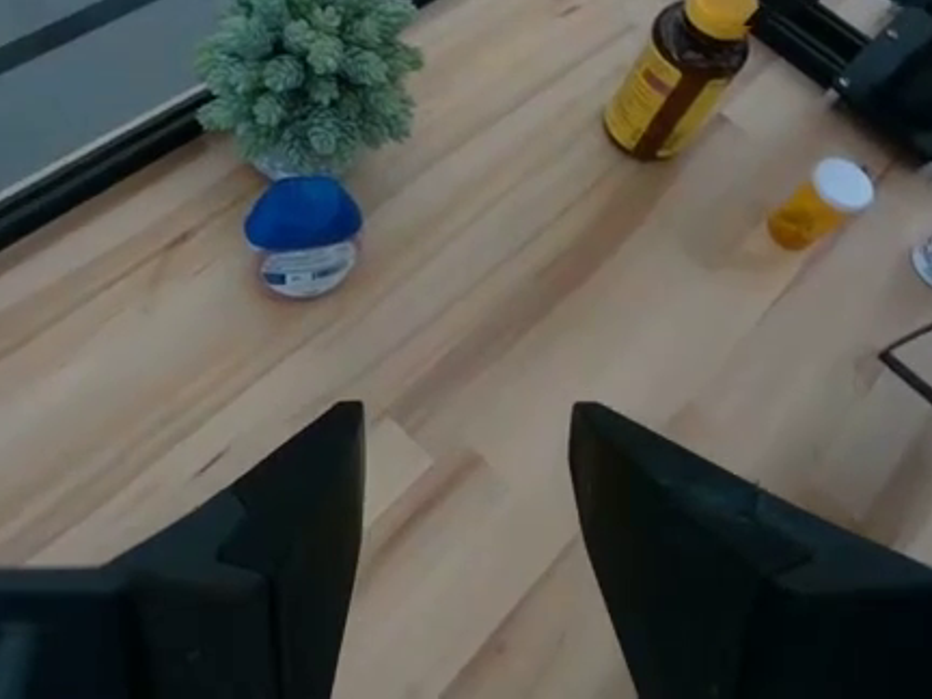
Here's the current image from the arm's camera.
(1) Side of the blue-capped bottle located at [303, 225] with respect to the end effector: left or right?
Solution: left
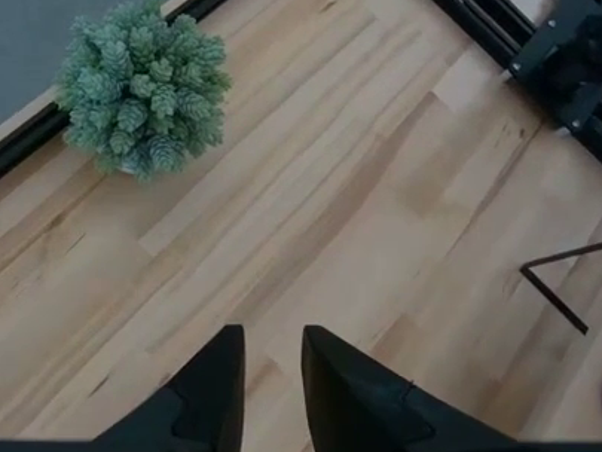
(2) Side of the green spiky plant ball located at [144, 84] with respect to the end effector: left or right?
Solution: left
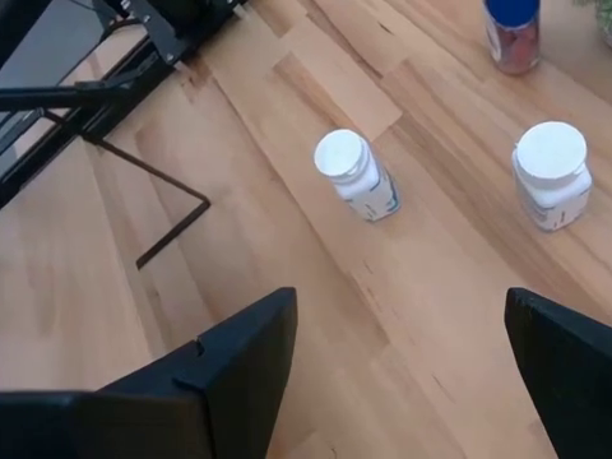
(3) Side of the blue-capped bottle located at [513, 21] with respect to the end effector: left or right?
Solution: right
